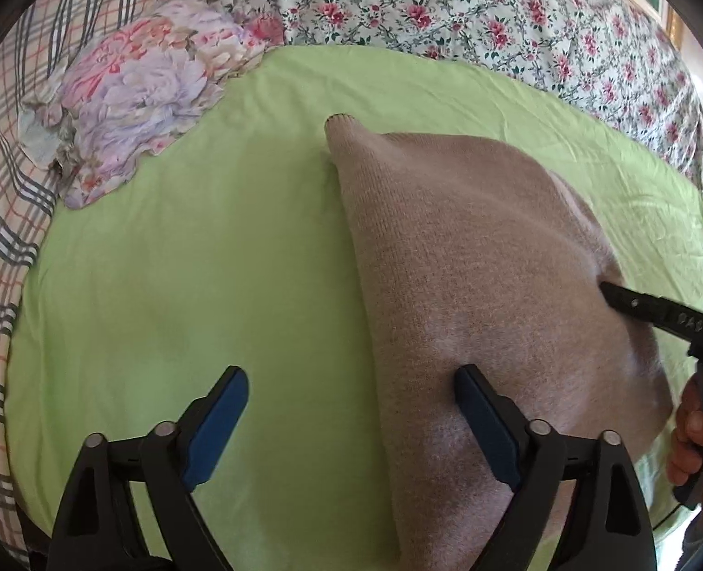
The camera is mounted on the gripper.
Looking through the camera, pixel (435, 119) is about 30 centimeters away.
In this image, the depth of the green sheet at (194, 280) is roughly 17 centimeters.
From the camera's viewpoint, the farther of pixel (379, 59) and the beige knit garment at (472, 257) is pixel (379, 59).
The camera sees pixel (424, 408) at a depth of 9 centimeters.
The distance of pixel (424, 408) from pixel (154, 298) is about 17 centimeters.
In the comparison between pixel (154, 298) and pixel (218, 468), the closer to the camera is pixel (218, 468).
